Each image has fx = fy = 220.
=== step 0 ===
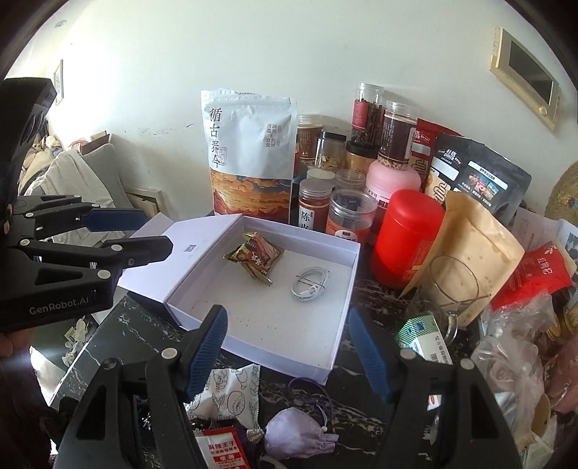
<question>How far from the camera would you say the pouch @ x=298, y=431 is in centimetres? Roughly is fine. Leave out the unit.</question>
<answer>17</answer>
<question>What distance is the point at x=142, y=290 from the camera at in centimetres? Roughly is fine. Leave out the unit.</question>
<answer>29</answer>
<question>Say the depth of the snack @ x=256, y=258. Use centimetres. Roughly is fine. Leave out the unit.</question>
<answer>34</answer>
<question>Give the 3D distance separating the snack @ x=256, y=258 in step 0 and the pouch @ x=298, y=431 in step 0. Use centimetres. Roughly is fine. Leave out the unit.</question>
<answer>25</answer>
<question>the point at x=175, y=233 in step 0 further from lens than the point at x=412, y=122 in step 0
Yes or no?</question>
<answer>Yes.</answer>
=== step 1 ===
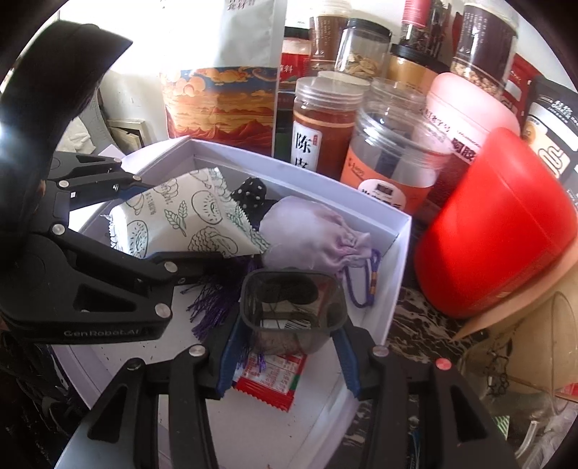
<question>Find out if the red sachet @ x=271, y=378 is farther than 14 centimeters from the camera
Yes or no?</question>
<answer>No.</answer>
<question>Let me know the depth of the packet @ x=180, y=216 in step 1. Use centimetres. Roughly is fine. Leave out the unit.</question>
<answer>11</answer>
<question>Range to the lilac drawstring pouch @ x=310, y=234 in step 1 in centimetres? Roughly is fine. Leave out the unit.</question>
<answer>13</answer>
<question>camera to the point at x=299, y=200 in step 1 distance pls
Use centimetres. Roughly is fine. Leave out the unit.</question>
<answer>15</answer>
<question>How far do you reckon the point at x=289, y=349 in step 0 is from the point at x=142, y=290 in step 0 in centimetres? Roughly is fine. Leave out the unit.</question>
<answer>24</answer>
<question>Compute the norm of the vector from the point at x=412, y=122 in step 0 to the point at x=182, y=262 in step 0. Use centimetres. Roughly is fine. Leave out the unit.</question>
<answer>44</answer>
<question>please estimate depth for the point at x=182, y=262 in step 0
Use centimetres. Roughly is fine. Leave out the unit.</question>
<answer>32</answer>
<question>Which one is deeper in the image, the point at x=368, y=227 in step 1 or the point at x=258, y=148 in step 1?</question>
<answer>point at x=258, y=148 in step 1</answer>
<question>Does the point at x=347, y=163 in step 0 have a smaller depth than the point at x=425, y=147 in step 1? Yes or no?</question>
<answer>No.</answer>
